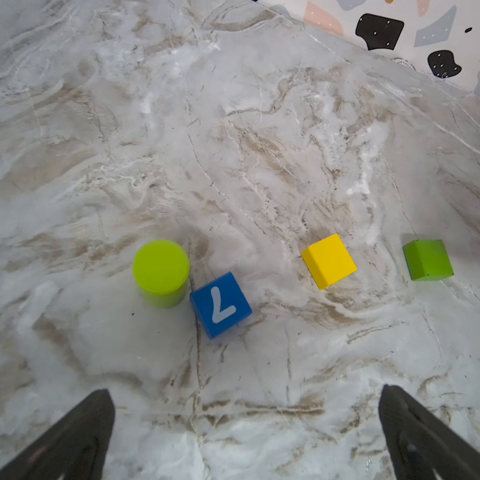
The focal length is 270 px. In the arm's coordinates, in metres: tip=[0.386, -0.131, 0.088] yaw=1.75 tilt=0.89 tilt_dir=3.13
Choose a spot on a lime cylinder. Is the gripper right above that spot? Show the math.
Lime cylinder: pixel (161, 262)
Going straight down, the gripper lands at: (216, 395)
Offset right in the picture ≈ -0.038 m
Offset up in the picture ≈ 0.064 m
Picture right, in the arm's axes = (cos(yaw), sin(yaw)) = (cos(1.75), sin(1.75)) = (-0.178, 0.984)
Picture up, in the arm's axes = (-sin(yaw), cos(yaw)) = (-0.984, -0.178)
Move = offset right × picture right + offset up × picture up = -0.038 × (-0.178, 0.984) + 0.064 × (-0.984, -0.178) = (-0.056, -0.049) m
New position = tip + move = (0.386, -0.131) + (-0.056, -0.049) = (0.330, -0.180) m
Distance to move = √((-0.056)² + (-0.049)²) = 0.074 m
Lined up (within 0.02 m)? 0.074 ≥ 0.02, so no
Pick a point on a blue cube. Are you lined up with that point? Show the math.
Blue cube: pixel (219, 302)
Going straight down, the gripper lands at: (216, 395)
Offset right in the picture ≈ -0.002 m
Offset up in the picture ≈ 0.050 m
Picture right, in the arm's axes = (cos(yaw), sin(yaw)) = (cos(1.75), sin(1.75)) = (-0.178, 0.984)
Picture up, in the arm's axes = (-sin(yaw), cos(yaw)) = (-0.984, -0.178)
Move = offset right × picture right + offset up × picture up = -0.002 × (-0.178, 0.984) + 0.050 × (-0.984, -0.178) = (-0.049, -0.011) m
New position = tip + move = (0.386, -0.131) + (-0.049, -0.011) = (0.337, -0.142) m
Distance to move = √((-0.049)² + (-0.011)²) = 0.050 m
Lined up (within 0.02 m)? 0.050 ≥ 0.02, so no
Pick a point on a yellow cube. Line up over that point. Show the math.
Yellow cube: pixel (326, 257)
Going straight down, the gripper lands at: (216, 395)
Offset right in the picture ≈ 0.075 m
Offset up in the picture ≈ 0.085 m
Picture right, in the arm's axes = (cos(yaw), sin(yaw)) = (cos(1.75), sin(1.75)) = (-0.178, 0.984)
Picture up, in the arm's axes = (-sin(yaw), cos(yaw)) = (-0.984, -0.178)
Move = offset right × picture right + offset up × picture up = 0.075 × (-0.178, 0.984) + 0.085 × (-0.984, -0.178) = (-0.097, 0.059) m
New position = tip + move = (0.386, -0.131) + (-0.097, 0.059) = (0.289, -0.072) m
Distance to move = √((-0.097)² + 0.059²) = 0.114 m
Lined up to begin with (within 0.02 m)? 0.114 ≥ 0.02, so no
